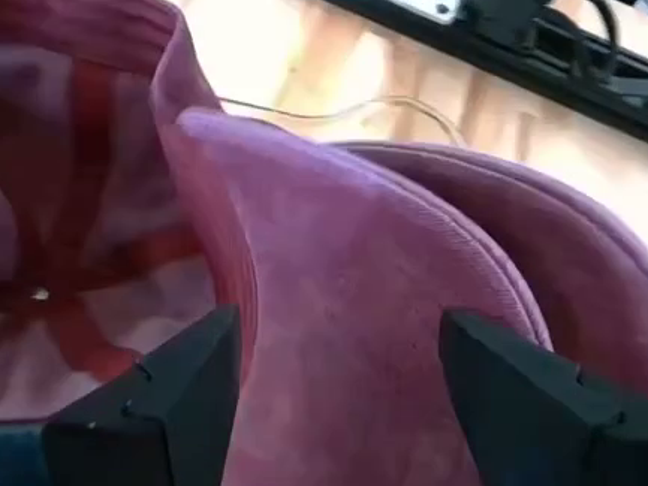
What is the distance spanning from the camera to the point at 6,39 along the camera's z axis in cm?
15.9

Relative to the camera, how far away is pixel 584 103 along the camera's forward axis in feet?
1.232

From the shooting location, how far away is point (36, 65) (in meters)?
0.166

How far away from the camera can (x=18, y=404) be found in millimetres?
190

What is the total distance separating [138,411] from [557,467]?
57mm

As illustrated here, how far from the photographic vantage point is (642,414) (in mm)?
63

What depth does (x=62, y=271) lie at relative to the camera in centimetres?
20.8

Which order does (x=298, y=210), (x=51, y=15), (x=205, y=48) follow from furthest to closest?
(x=205, y=48) > (x=51, y=15) > (x=298, y=210)

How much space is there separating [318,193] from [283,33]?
0.258 m

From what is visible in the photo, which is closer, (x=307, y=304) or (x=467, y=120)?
(x=307, y=304)

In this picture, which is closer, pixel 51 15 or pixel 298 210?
pixel 298 210

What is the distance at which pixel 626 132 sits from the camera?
0.382m

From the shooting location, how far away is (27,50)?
16.3 centimetres

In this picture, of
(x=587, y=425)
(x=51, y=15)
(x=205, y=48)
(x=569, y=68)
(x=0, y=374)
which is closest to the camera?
(x=587, y=425)

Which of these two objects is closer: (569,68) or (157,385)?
(157,385)

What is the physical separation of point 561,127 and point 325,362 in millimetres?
320

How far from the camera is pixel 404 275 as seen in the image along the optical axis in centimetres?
11.7

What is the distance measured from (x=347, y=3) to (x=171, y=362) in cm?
35.6

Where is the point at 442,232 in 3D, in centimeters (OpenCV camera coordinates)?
(2.6, -0.2, 11.0)

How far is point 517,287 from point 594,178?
11.58 inches

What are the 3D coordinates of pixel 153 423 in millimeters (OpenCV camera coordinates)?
(-21, 22, 58)

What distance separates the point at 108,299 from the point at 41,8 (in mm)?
119

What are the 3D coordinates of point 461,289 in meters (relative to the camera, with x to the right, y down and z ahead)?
(0.031, 0.010, 0.110)
